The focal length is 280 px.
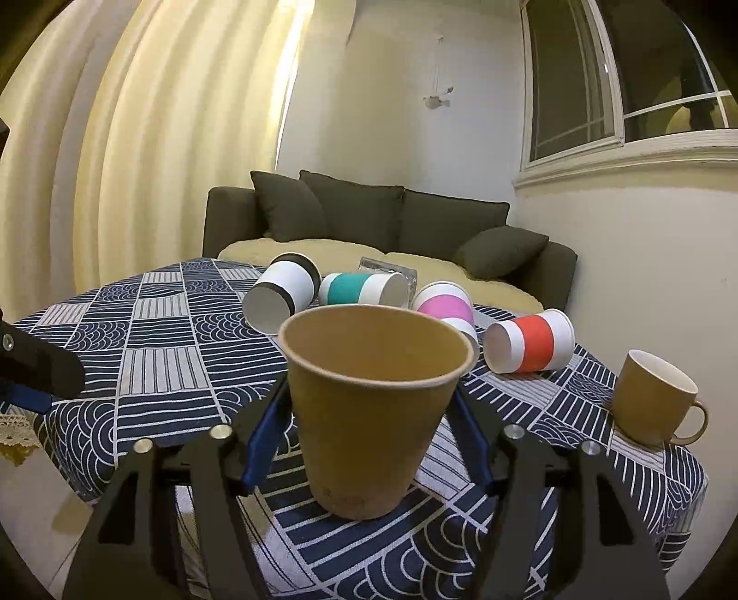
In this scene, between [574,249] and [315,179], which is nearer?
[574,249]

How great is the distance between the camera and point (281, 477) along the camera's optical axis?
0.122 metres

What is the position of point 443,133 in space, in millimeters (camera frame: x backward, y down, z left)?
(-1299, -938, -421)

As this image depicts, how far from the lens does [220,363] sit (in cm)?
21.0

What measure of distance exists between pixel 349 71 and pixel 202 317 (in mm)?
1681

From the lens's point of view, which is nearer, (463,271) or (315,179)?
(463,271)

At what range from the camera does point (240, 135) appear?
45.59 inches

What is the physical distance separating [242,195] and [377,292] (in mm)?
892

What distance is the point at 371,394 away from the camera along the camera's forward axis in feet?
0.239

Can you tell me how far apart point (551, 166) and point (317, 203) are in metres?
1.071

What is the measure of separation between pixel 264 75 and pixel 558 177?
1596 mm

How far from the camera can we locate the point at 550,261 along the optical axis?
831 millimetres

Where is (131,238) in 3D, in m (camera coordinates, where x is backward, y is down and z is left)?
(-0.697, -0.228, 0.802)

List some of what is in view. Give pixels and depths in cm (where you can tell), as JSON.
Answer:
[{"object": "brown paper cup", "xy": [374, 406], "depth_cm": 7.5}, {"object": "dark sofa", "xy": [392, 222], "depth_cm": 132.4}, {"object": "clear glass", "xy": [388, 268]}, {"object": "brown mug", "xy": [655, 397]}, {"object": "patterned tablecloth", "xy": [152, 360], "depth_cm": 18.5}]

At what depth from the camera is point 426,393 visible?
0.244ft

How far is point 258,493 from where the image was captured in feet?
0.356

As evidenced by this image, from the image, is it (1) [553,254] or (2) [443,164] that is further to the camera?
(2) [443,164]

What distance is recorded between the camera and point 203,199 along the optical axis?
1044mm
